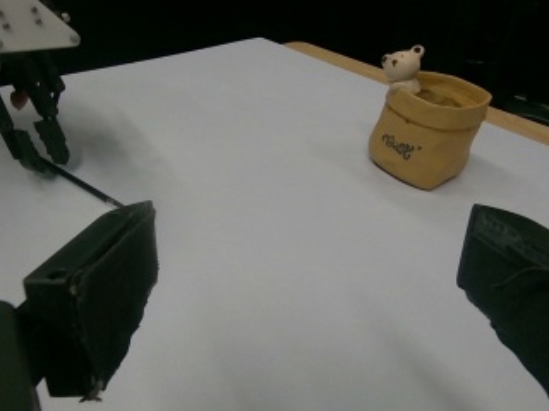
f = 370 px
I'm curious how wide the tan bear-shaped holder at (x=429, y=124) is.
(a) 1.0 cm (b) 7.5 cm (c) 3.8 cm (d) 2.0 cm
b
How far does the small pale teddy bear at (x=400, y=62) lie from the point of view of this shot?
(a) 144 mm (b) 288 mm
b
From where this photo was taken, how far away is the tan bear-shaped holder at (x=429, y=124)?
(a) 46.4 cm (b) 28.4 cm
b
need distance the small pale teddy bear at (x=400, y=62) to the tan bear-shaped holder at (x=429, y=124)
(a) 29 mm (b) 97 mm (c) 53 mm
c
